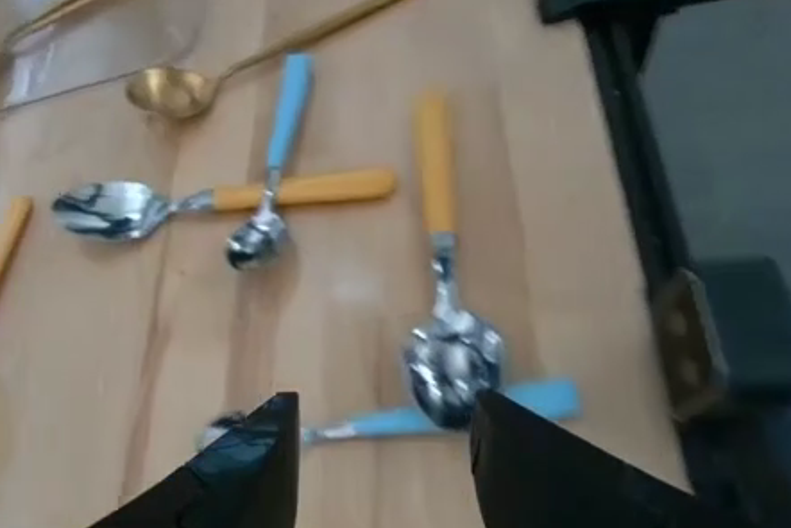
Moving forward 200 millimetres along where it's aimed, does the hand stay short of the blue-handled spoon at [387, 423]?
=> No
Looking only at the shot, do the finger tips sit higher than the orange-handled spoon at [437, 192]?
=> No
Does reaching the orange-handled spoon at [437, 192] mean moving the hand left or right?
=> Right
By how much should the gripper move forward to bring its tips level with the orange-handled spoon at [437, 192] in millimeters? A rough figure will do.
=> 188 millimetres
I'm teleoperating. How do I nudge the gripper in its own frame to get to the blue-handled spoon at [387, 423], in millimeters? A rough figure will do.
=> 16 millimetres to the right; 65 millimetres down; 113 millimetres forward
